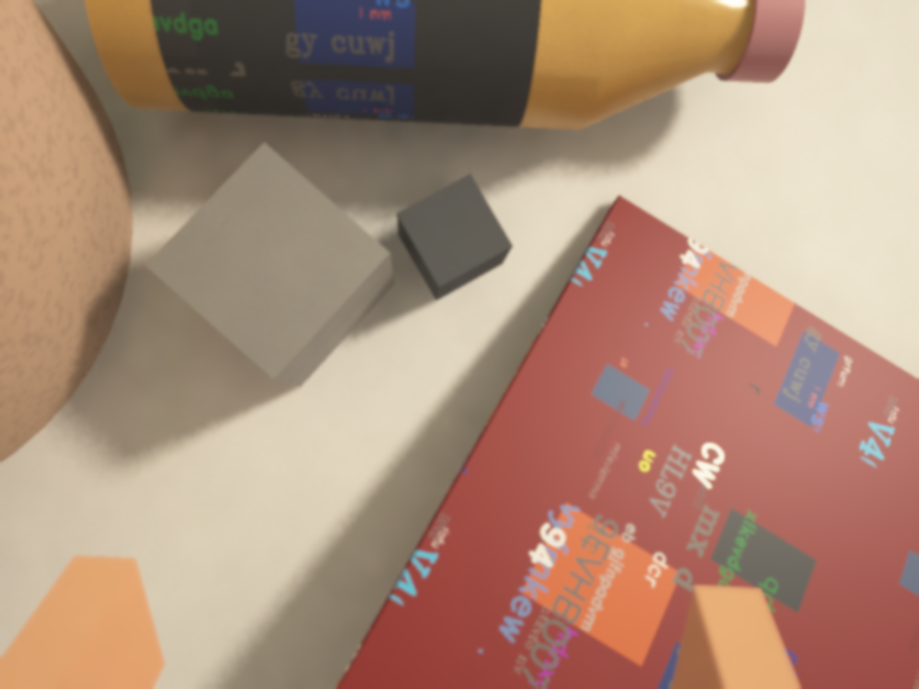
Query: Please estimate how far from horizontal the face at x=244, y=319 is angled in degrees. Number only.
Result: 0
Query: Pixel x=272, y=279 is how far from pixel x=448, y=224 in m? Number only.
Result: 0.05
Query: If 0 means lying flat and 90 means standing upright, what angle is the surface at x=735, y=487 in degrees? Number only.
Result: 14
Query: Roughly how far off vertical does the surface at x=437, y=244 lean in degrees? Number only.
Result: 90
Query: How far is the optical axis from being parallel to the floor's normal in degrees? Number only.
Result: 7
